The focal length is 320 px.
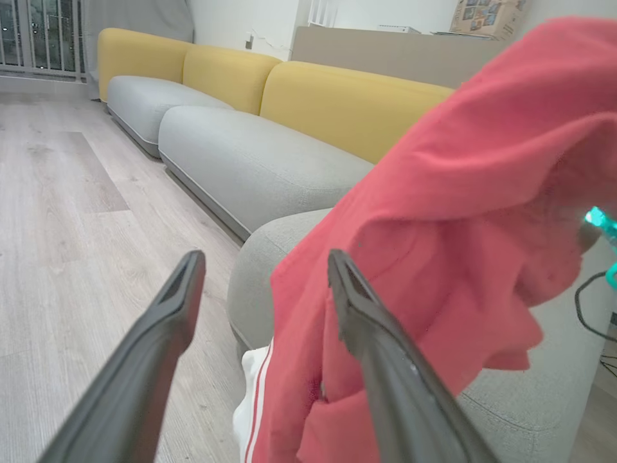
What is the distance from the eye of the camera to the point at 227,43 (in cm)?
257.3

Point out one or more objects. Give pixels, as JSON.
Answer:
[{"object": "clothing", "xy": [475, 193]}]

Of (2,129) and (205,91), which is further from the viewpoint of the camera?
(205,91)

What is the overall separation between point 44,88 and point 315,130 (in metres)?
2.857

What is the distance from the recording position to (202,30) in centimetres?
286.1

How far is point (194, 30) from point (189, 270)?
3760 millimetres

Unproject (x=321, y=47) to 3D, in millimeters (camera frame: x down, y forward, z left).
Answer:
(-1101, 1858, -75)

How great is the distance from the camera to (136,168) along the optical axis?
1550mm

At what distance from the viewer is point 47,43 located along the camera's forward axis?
2662mm

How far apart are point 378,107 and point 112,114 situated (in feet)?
6.704

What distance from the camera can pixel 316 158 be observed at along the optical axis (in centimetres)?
110.3

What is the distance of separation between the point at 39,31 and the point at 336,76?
3134 mm

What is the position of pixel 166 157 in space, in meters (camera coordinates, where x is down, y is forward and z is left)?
(-0.371, 1.508, 0.711)

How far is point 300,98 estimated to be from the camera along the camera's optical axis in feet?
5.320

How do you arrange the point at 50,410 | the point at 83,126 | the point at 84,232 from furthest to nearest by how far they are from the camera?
1. the point at 83,126
2. the point at 84,232
3. the point at 50,410

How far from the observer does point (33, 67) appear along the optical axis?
8.777 ft

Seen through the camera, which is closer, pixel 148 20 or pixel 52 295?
pixel 52 295

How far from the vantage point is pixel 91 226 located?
1.018 metres
